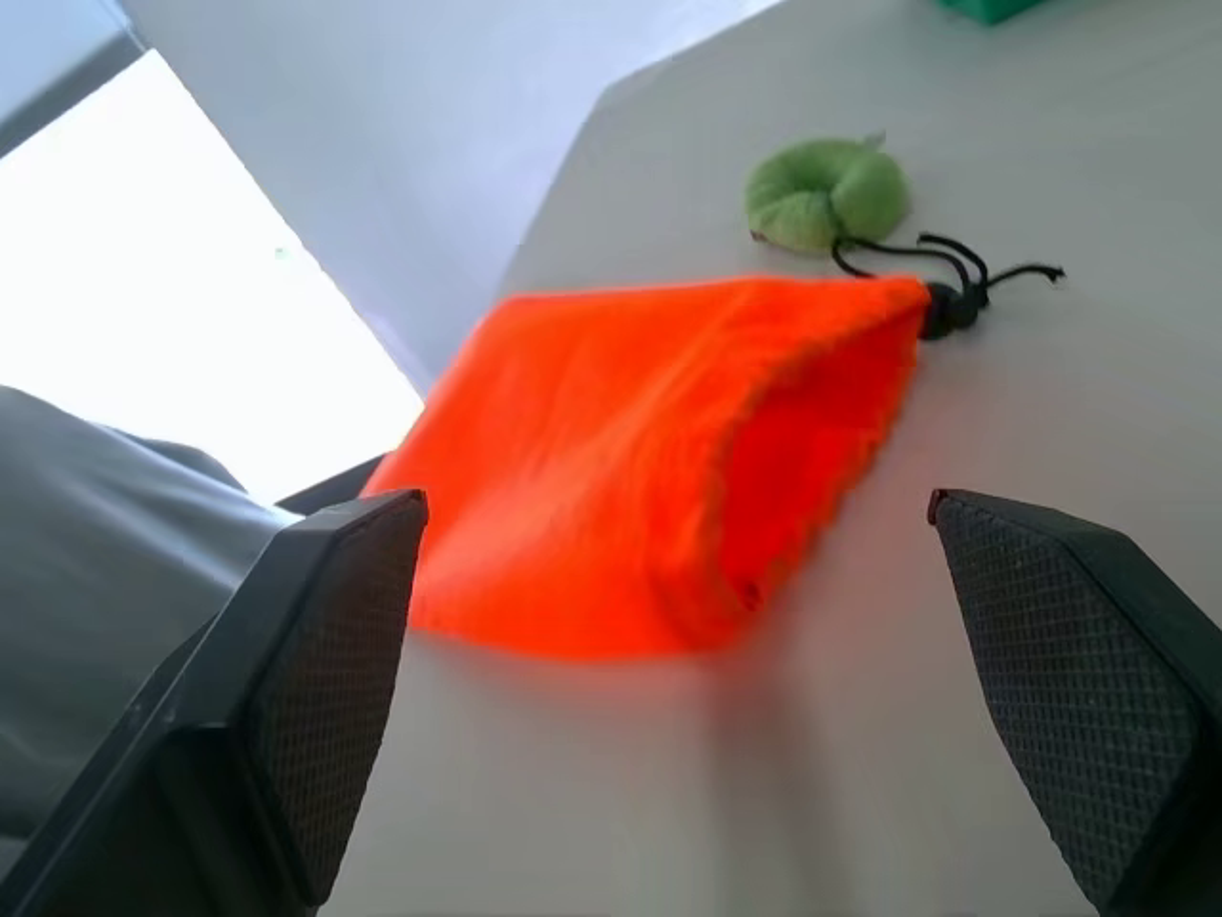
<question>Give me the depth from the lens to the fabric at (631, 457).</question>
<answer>approximately 18.9 cm</answer>
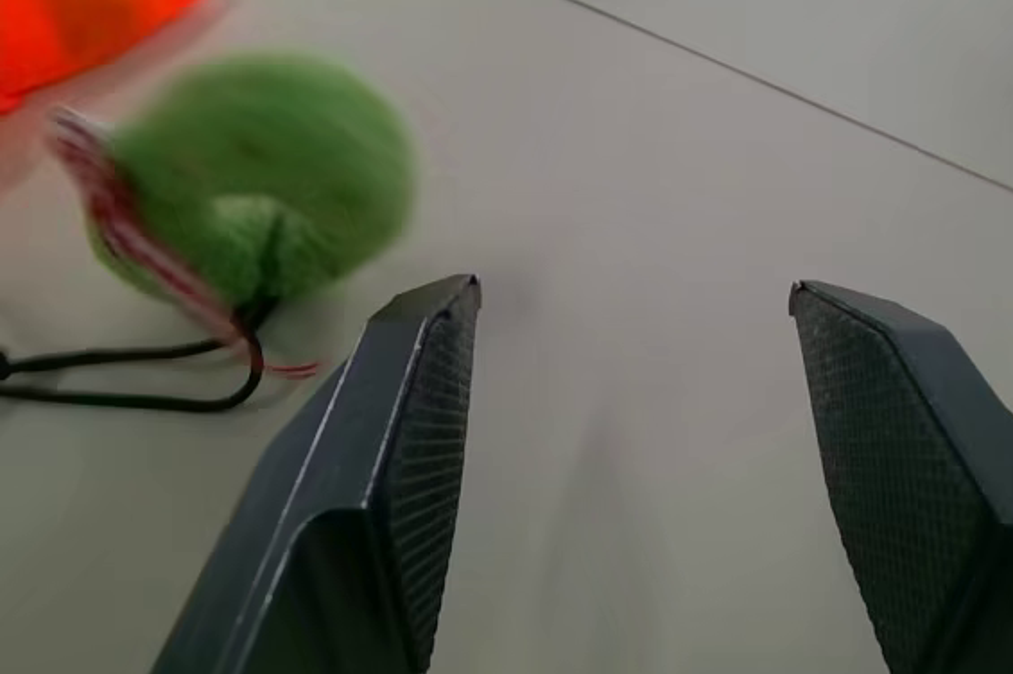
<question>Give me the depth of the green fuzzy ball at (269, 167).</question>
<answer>approximately 13.8 cm</answer>
